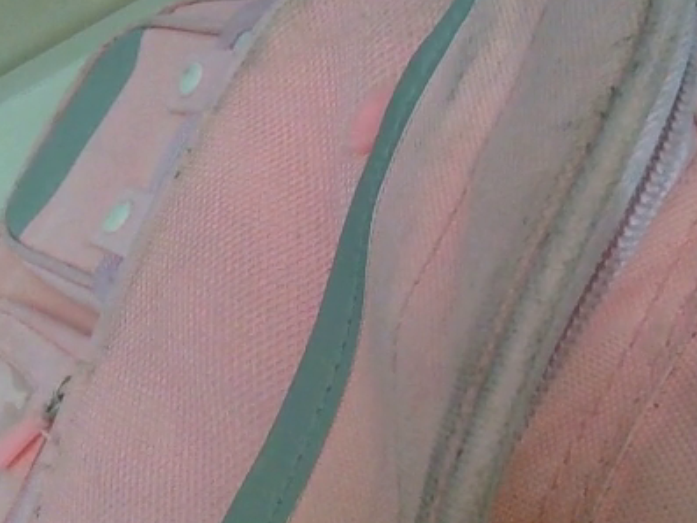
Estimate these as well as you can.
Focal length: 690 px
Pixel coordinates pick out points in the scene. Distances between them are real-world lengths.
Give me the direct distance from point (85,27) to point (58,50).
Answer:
2 cm
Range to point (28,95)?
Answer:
43 cm
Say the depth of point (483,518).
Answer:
7 cm
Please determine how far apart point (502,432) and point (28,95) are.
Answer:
42 cm
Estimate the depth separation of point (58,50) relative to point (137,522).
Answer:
30 cm
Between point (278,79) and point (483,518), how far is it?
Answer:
12 cm
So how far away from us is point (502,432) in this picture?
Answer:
7 cm
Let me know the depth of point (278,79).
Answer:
16 cm
